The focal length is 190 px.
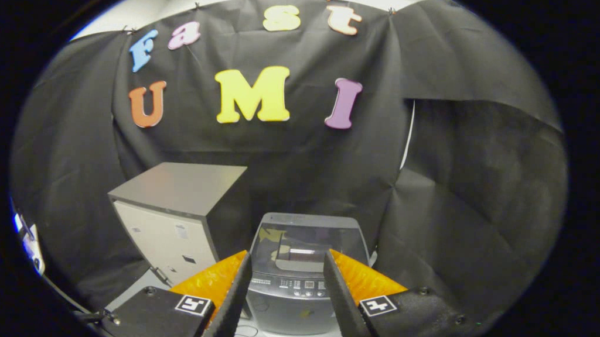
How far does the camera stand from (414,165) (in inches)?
30.90

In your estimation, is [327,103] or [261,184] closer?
[327,103]

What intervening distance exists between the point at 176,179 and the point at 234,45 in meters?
0.763

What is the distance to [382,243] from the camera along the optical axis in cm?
93.3

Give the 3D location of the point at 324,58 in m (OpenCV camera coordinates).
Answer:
(0.119, -0.590, 0.729)

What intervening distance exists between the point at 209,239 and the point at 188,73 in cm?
92.5

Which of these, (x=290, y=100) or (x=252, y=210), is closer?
(x=290, y=100)

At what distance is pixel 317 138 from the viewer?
36.53 inches

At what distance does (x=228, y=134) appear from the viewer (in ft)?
2.919

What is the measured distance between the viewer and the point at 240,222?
0.583 m

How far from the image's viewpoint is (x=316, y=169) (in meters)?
1.010

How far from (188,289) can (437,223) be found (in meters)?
0.874

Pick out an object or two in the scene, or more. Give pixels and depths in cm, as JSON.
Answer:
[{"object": "taller grey cabinet", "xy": [174, 219], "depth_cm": 33.5}, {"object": "small grey washing machine", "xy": [303, 277], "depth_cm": 43.2}]

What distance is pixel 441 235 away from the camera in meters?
0.577

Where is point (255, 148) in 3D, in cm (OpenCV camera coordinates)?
(-22.2, -11.9, 93.2)

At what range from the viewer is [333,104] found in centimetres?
83.9

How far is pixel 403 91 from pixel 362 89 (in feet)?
0.663

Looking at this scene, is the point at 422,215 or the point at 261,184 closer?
the point at 422,215
